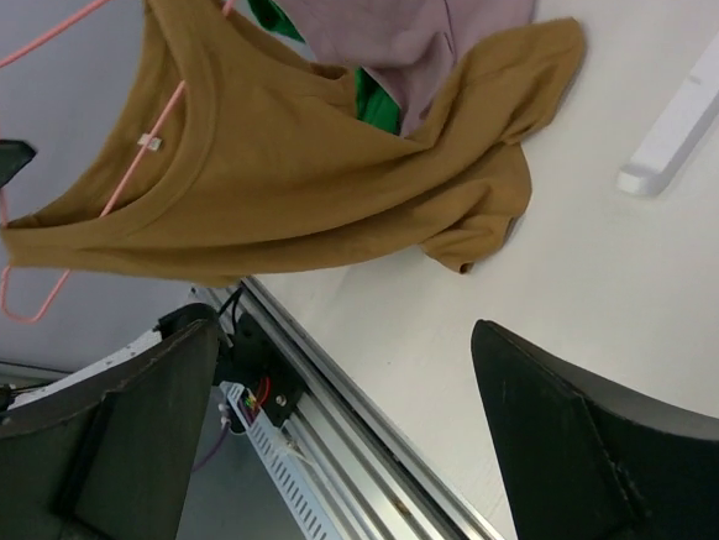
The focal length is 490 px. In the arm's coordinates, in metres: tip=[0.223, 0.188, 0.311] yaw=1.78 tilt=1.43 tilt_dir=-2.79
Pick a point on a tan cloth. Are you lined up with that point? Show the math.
Tan cloth: pixel (266, 178)
Going straight down, the gripper lands at: (641, 435)
Gap right in the picture ≈ -0.170 m
Gap up in the picture ≈ 0.197 m
Picture right, in the arm's axes = (cos(yaw), sin(yaw)) = (cos(1.78), sin(1.78)) = (-0.208, 0.978)
Picture up, in the arm's axes = (-sin(yaw), cos(yaw)) = (-0.978, -0.208)
Move = gap right · picture right + gap up · picture up = -0.170 · (-0.208, 0.978) + 0.197 · (-0.978, -0.208) = (-0.157, -0.207) m
Target = tip + move = (0.223, 0.188) + (-0.157, -0.207) = (0.066, -0.019) m
Distance to move = √((-0.157)² + (-0.207)²) = 0.260 m
Lined up (within 0.02 m)? 0.260 ≥ 0.02, so no
